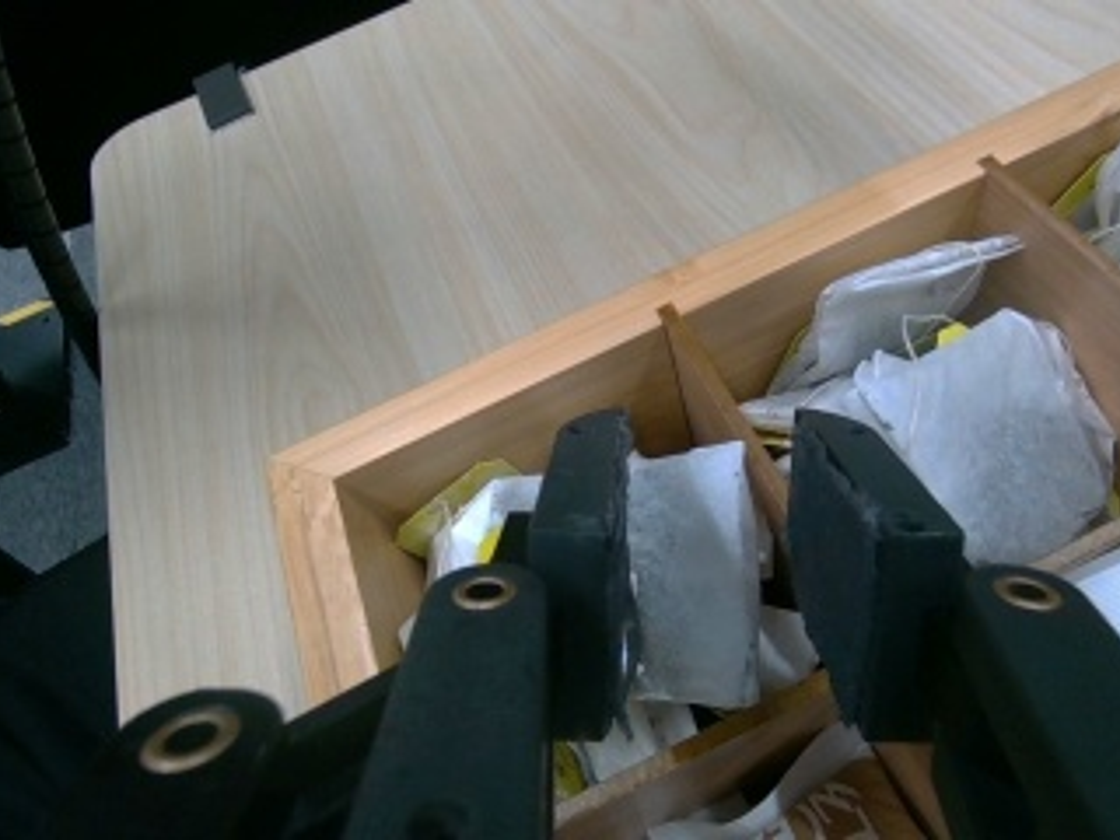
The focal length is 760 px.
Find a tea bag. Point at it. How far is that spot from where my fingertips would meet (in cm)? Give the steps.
Where the fingertips would meet: at (702, 463), depth ≈ 11.2 cm
Tea bag: at (925, 285), depth ≈ 14.1 cm
Forward = object depth - fingertip depth = 14.1 - 11.2 = 2.9 cm
Right of the fingertips ≈ 4.4 cm
Down from the fingertips ≈ -3.1 cm
Total distance = sqrt(forward^2 + right^2 + down^2) = sqrt(2.9^2 + 4.4^2 + (-3.1)^2) = 6.1 cm
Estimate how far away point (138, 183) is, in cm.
32.6
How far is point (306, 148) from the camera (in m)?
0.317
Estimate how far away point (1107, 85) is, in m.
0.152
